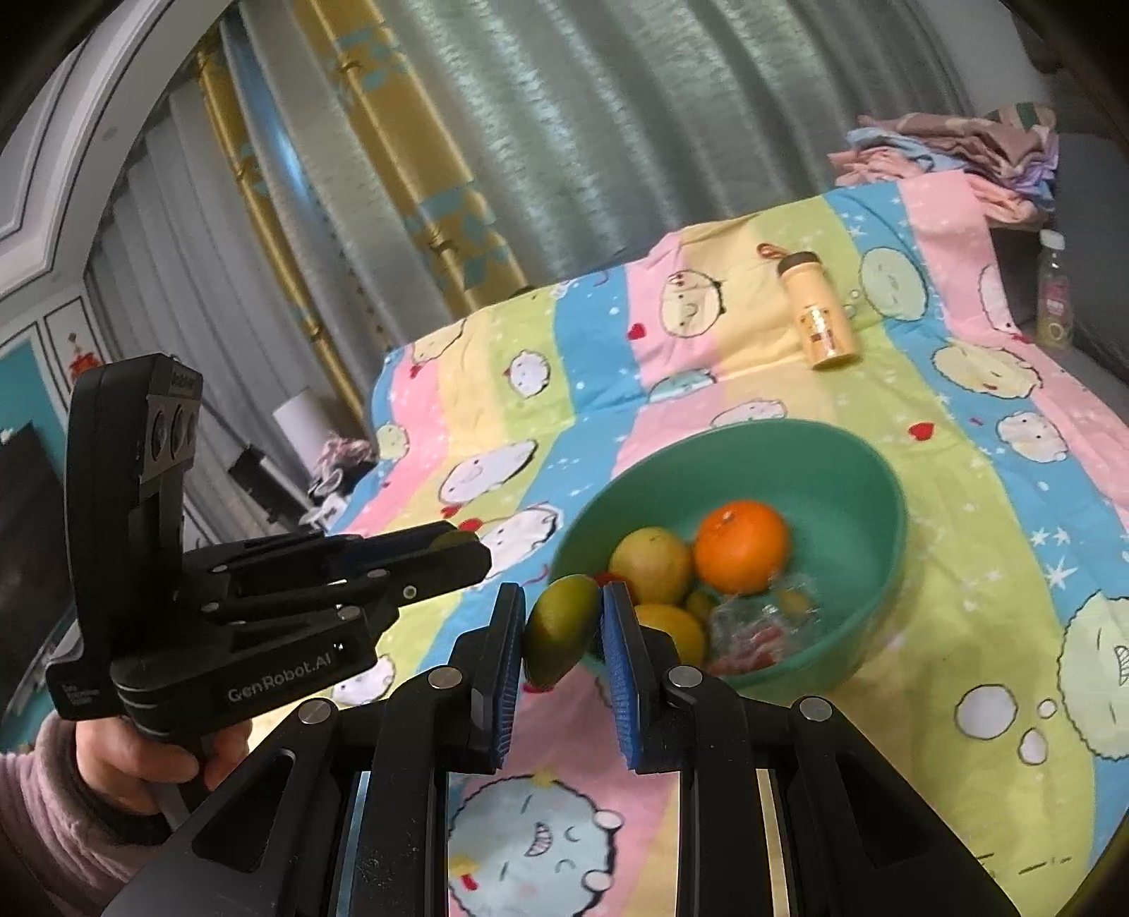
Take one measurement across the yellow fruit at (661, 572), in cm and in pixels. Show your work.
Physical size ≈ 5.5 cm
Edge pixels: (626, 537), (684, 596)
Size in the image = sqrt((684 - 626)^2 + (596 - 537)^2) = 83 px
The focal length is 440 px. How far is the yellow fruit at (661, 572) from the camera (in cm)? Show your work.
Distance = focal length * physical size / size in the image = 440 * 5.5 / 83 = 29.2 cm
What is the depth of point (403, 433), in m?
0.81
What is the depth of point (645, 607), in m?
0.23
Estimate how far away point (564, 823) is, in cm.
17.8
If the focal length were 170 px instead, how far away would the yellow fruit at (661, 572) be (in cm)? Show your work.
Distance = focal length * physical size / size in the image = 170 * 5.5 / 83 = 11.3 cm
